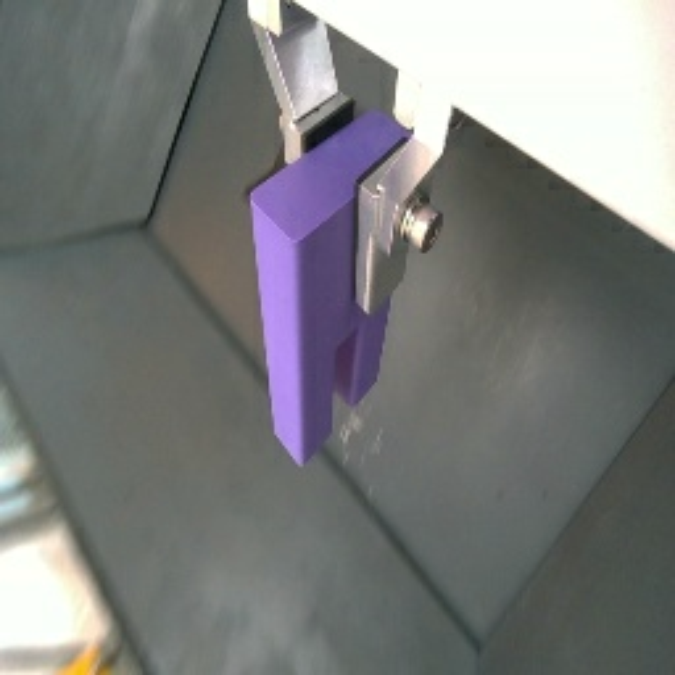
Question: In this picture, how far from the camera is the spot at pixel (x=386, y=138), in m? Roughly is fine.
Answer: approx. 0.13 meters

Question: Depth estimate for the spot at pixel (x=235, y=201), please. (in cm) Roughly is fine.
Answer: approx. 47 centimeters

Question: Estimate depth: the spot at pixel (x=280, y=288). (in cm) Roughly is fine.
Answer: approx. 13 centimeters

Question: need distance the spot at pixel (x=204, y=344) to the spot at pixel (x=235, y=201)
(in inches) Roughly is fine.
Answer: approx. 5 inches

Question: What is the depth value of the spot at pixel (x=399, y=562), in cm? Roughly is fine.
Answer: approx. 37 centimeters

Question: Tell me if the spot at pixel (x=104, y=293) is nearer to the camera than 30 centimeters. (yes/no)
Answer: no

